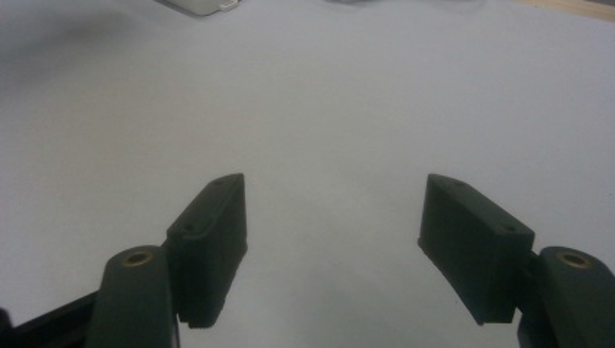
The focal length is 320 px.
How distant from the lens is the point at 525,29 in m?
0.302

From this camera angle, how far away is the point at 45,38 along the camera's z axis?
1.083 ft

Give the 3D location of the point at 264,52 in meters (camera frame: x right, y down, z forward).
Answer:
(-0.039, -0.113, 0.294)

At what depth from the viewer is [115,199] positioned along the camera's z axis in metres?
0.201

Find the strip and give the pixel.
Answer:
(195, 5)

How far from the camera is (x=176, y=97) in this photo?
0.260 metres

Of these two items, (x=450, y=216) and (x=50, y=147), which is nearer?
(x=450, y=216)

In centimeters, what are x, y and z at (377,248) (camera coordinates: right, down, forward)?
(3.9, 4.1, 17.4)

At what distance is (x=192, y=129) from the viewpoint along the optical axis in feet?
0.776

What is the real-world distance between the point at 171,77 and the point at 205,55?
0.040m

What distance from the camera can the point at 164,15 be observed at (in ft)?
1.143

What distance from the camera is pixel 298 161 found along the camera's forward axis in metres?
0.214

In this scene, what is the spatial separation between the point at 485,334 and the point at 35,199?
0.273 metres

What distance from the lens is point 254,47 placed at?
0.300 meters

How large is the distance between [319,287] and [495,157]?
5.73 inches

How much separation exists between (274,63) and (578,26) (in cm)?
29.2

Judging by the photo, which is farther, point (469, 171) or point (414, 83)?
point (414, 83)

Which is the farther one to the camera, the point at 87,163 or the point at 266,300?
the point at 87,163
